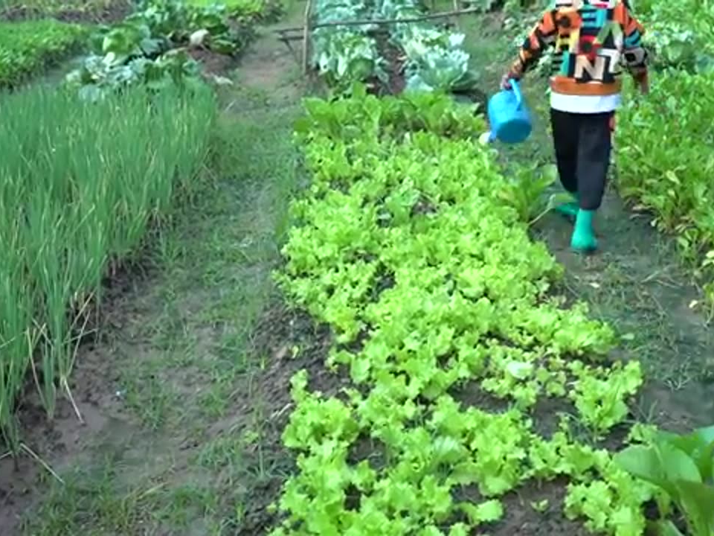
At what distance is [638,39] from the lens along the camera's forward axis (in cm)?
452

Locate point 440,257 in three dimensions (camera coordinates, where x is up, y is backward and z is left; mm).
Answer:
(44, -4193, -343)

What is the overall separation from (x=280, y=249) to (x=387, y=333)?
1.39 m

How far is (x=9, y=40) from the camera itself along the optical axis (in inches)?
396

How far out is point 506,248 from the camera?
4.18 m

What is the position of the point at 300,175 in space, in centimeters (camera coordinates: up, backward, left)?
(53, -585, 32)

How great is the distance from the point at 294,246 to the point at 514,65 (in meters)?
1.39

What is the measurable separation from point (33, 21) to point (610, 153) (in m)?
9.00

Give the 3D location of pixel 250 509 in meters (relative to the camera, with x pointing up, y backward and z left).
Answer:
(-0.68, -2.90, 0.30)

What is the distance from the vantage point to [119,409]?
358cm

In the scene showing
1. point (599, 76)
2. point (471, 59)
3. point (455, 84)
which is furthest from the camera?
point (471, 59)

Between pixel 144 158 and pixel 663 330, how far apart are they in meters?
2.60

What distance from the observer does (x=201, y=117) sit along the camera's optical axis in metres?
6.00

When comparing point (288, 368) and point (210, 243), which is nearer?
point (288, 368)

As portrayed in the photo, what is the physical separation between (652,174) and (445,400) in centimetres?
243

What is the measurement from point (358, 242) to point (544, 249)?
0.79 m

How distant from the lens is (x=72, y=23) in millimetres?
12199

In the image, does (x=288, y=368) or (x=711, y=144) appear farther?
(x=711, y=144)

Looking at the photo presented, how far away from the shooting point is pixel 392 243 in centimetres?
438

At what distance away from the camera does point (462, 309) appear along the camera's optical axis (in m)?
3.63

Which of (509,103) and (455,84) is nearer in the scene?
(509,103)

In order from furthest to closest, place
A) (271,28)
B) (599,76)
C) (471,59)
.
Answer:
1. (271,28)
2. (471,59)
3. (599,76)

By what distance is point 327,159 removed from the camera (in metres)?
5.60
